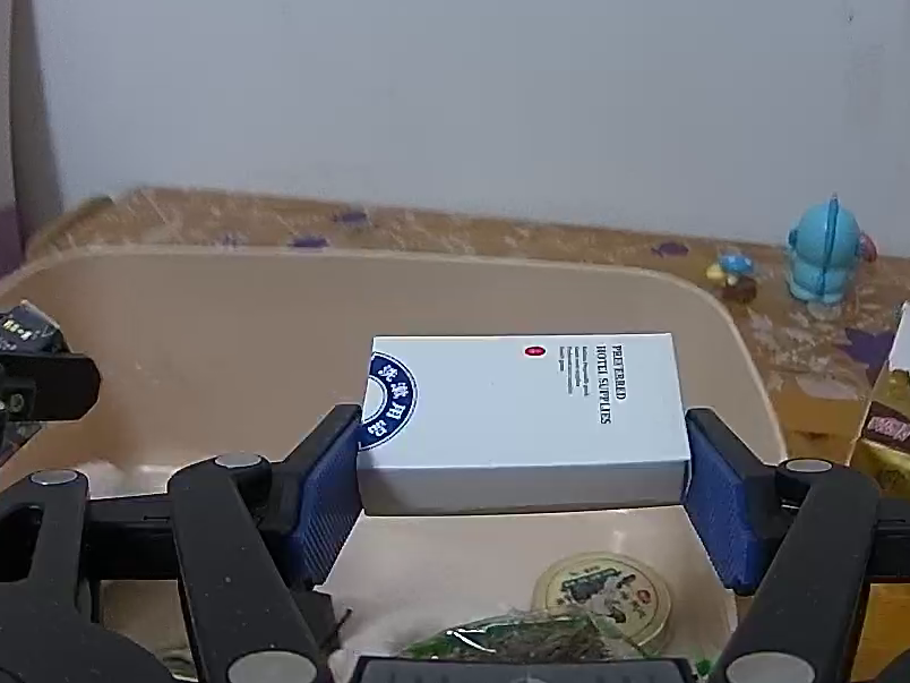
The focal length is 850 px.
Question: how long the white box @ column 474, row 425 in real life
Give it in mm. Roughly is fine. Just the number.
Answer: 52

Question: Could you figure out which of the white box @ column 474, row 425 and the beige plastic bin @ column 216, row 348 is farther away?
Answer: beige plastic bin

Question: How distant is the blue figurine @ column 826, row 246 from the white box @ column 474, row 425? Give it in mm. Roughly is fine. Just the number.
Answer: 439

